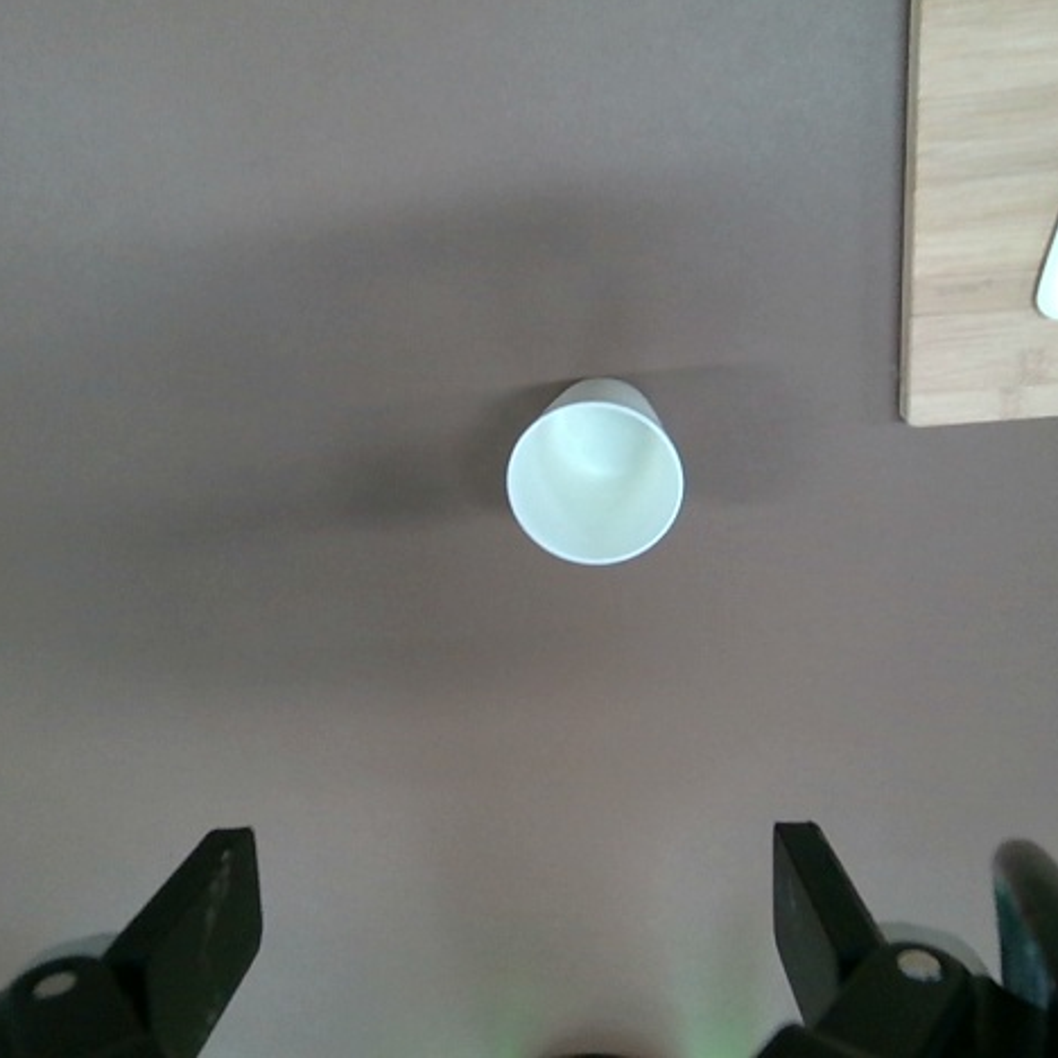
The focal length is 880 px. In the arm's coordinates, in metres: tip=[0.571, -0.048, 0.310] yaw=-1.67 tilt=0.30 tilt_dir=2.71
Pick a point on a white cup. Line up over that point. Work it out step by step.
White cup: at (595, 469)
Going straight down, the gripper lands at: (603, 400)
Gap right in the image ≈ -0.004 m
Gap up in the image ≈ -0.035 m
Image right, in the arm's axes = (cos(yaw), sin(yaw)) = (cos(-1.67), sin(-1.67)) = (-0.099, -0.995)
Image up, in the arm's axes = (-sin(yaw), cos(yaw)) = (0.995, -0.099)
Move = gap right × image right + gap up × image up = -0.004 × (-0.099, -0.995) + (-0.035) × (0.995, -0.099) = (-0.034, 0.007) m
Goal = tip + move = (0.571, -0.048) + (-0.034, 0.007) = (0.537, -0.041) m
Length of the move = √((-0.034)² + 0.007²) = 0.035 m
Lined up already (within 0.02 m)? 0.035 ≥ 0.02, so no
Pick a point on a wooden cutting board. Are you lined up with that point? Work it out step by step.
Wooden cutting board: at (1002, 91)
Going straight down, the gripper lands at: (603, 400)
Gap right in the image ≈ 0.172 m
Gap up in the image ≈ 0.141 m
Image right, in the arm's axes = (cos(yaw), sin(yaw)) = (cos(-1.67), sin(-1.67)) = (-0.099, -0.995)
Image up, in the arm's axes = (-sin(yaw), cos(yaw)) = (0.995, -0.099)
Move = gap right × image right + gap up × image up = 0.172 × (-0.099, -0.995) + 0.141 × (0.995, -0.099) = (0.123, -0.185) m
Goal = tip + move = (0.571, -0.048) + (0.123, -0.185) = (0.694, -0.233) m
Length of the move = √(0.123² + (-0.185)²) = 0.222 m
Lined up (within 0.02 m)? 0.222 ≥ 0.02, so no
